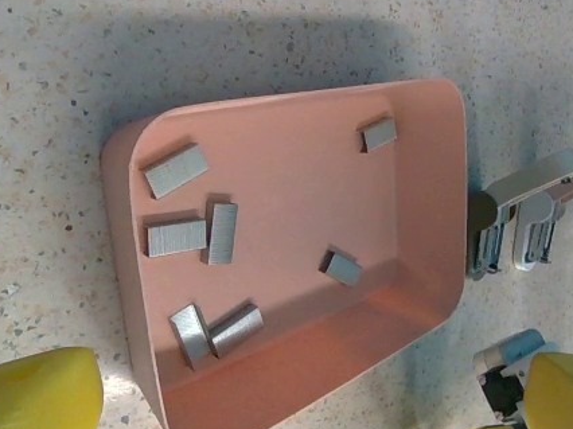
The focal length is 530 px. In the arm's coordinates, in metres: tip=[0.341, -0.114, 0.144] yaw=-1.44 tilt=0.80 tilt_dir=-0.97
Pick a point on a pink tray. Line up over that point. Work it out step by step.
Pink tray: at (277, 402)
Going straight down, the gripper lands at: (69, 242)
Gap right in the image ≈ 0.068 m
Gap up in the image ≈ -0.073 m
Image right, in the arm's axes = (cos(yaw), sin(yaw)) = (cos(-1.44), sin(-1.44)) = (0.130, -0.991)
Image up, in the arm's axes = (-sin(yaw), cos(yaw)) = (0.991, 0.130)
Move = gap right × image right + gap up × image up = 0.068 × (0.130, -0.991) + (-0.073) × (0.991, 0.130) = (-0.064, -0.077) m
New position = tip + move = (0.341, -0.114) + (-0.064, -0.077) = (0.277, -0.191) m
Length of the move = √((-0.064)² + (-0.077)²) = 0.100 m
Lined up before moving (within 0.02 m)? 0.100 ≥ 0.02, so no
